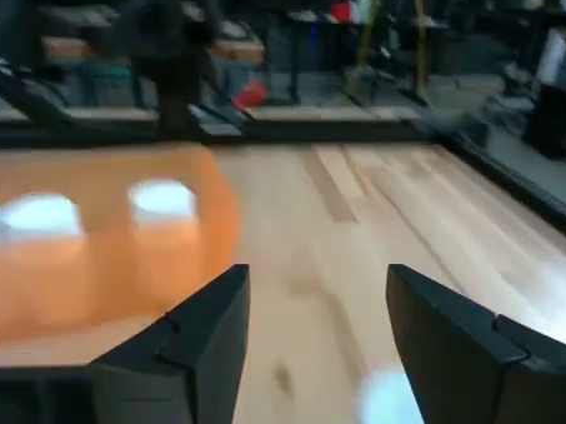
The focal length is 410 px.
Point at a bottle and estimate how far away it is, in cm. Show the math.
Pixel: (168, 235)
Edge pixels: (134, 248), (200, 241)
Apparent span = sqrt((200 - 134)**2 + (248 - 241)**2) = 66 px
Actual span ~ 3.8 cm
Depth = focal length * actual span / apparent span = 410 * 3.8 / 66 = 23.6 cm
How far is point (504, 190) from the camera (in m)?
0.447
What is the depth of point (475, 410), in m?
0.068
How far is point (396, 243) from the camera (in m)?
0.348
